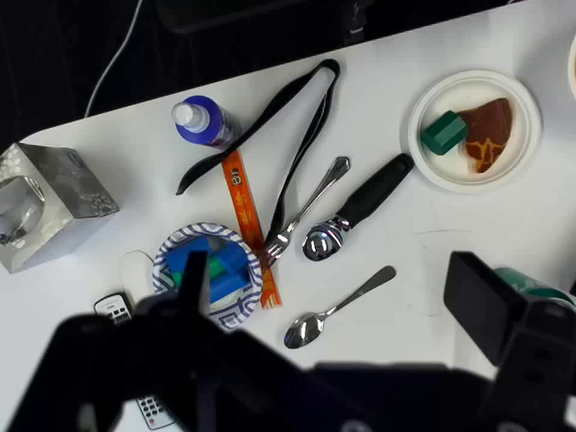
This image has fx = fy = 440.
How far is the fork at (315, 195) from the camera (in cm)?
59.0
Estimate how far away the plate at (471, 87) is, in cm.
54.4
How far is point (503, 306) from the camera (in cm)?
12.6
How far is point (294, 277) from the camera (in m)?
0.612
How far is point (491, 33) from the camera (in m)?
0.540
